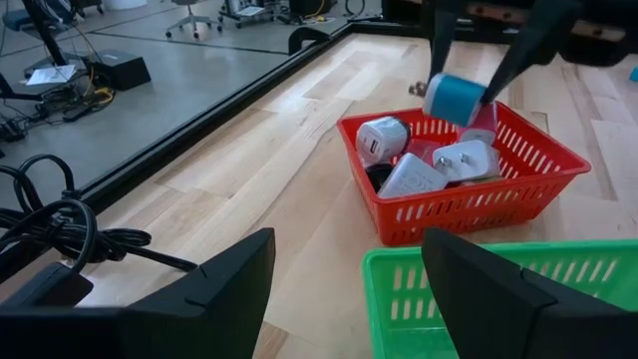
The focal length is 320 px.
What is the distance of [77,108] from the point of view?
2373 mm

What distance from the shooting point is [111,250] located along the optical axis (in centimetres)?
20.8

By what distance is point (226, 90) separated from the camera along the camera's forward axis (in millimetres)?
2495

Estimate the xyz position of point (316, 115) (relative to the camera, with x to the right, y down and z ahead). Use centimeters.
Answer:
(-0.7, -8.6, 41.2)

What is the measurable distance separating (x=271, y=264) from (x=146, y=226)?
0.703 feet

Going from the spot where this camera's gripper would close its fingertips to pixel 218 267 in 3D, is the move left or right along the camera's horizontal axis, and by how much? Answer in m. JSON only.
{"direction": "left", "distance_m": 0.034}

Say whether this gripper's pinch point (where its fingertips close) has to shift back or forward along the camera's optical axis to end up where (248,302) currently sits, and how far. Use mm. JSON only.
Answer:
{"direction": "back", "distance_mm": 31}

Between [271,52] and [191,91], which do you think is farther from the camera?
[271,52]

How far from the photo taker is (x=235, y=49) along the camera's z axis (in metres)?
3.296

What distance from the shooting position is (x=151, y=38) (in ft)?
11.800

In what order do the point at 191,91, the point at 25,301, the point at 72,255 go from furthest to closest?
the point at 191,91 → the point at 72,255 → the point at 25,301

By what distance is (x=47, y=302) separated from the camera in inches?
6.15

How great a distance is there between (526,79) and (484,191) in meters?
0.365

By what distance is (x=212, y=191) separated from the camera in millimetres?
300

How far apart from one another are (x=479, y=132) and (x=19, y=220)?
0.321m

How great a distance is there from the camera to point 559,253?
0.166 meters

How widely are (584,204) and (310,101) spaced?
322mm

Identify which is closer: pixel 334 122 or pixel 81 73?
pixel 334 122

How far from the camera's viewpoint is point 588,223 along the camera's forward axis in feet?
0.816

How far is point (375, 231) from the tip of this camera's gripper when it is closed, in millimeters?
151

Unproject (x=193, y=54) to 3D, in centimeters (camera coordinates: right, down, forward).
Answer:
(-128.6, -129.0, 323.1)

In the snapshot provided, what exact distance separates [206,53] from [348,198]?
135.71 inches

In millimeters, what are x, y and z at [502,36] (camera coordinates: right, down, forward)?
(341, -275, 602)

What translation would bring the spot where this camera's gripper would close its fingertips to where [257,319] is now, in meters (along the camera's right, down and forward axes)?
(-0.027, 0.018, -0.023)

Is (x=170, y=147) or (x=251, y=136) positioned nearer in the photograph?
(x=170, y=147)

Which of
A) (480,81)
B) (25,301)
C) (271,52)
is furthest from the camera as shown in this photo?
(271,52)

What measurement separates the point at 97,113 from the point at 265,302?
2787mm
